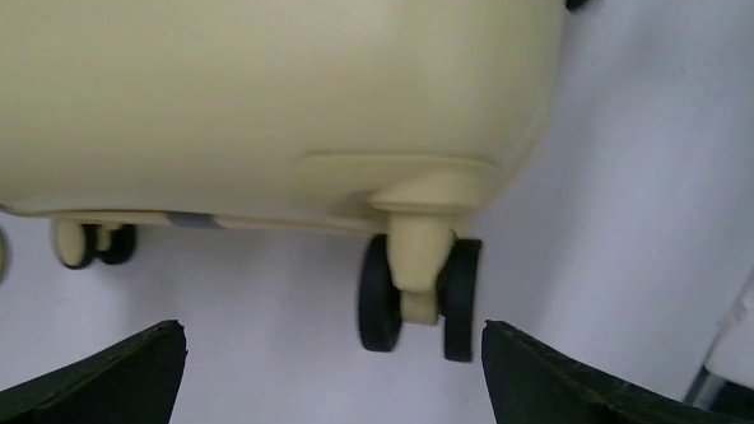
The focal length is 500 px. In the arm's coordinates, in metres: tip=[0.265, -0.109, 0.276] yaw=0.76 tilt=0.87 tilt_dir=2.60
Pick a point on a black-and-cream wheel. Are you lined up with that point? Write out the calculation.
Black-and-cream wheel: at (420, 293)
Where the gripper would land, going straight down: (382, 305)
Error right in the picture: about 0.015 m
Error up in the picture: about 0.005 m
Picture right, in the arm's axes = (cos(yaw), sin(yaw)) = (cos(0.76), sin(0.76)) = (0.725, 0.689)
Picture up, in the arm's axes = (-sin(yaw), cos(yaw)) = (-0.689, 0.725)
Move = error right * picture right + error up * picture up = 0.015 * (0.725, 0.689) + 0.005 * (-0.689, 0.725) = (0.007, 0.014) m
New position = tip + move = (0.265, -0.109) + (0.007, 0.014) = (0.272, -0.095) m
Length of the move = sqrt(0.007^2 + 0.014^2) = 0.016 m
Lined up (within 0.02 m)? 0.016 < 0.02, so yes
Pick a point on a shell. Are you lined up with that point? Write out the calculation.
Shell: at (245, 79)
Where the gripper would land, going straight down: (382, 305)
Error right in the picture: about -0.037 m
Error up in the picture: about 0.083 m
Picture right, in the arm's axes = (cos(yaw), sin(yaw)) = (cos(0.76), sin(0.76)) = (0.725, 0.689)
Picture up, in the arm's axes = (-sin(yaw), cos(yaw)) = (-0.689, 0.725)
Move = error right * picture right + error up * picture up = -0.037 * (0.725, 0.689) + 0.083 * (-0.689, 0.725) = (-0.084, 0.035) m
New position = tip + move = (0.265, -0.109) + (-0.084, 0.035) = (0.181, -0.074) m
Length of the move = sqrt((-0.084)^2 + 0.035^2) = 0.091 m
Lined up (within 0.02 m)? 0.091 >= 0.02, so no
